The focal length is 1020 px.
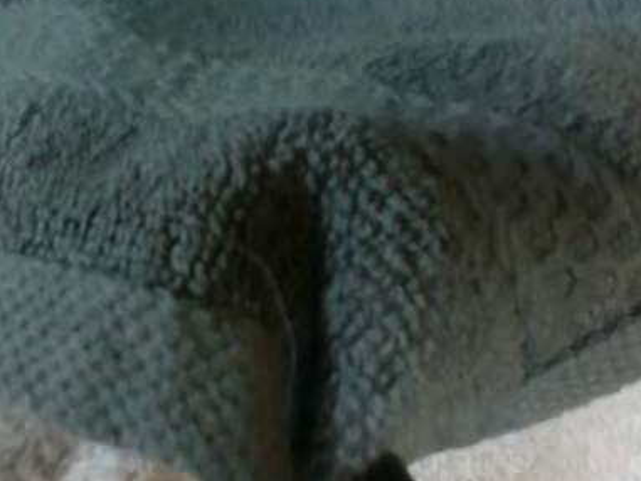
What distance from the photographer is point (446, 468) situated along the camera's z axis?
22.3cm

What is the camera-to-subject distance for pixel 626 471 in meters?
0.23

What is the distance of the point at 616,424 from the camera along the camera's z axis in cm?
22.5

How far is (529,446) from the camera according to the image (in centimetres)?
22.4
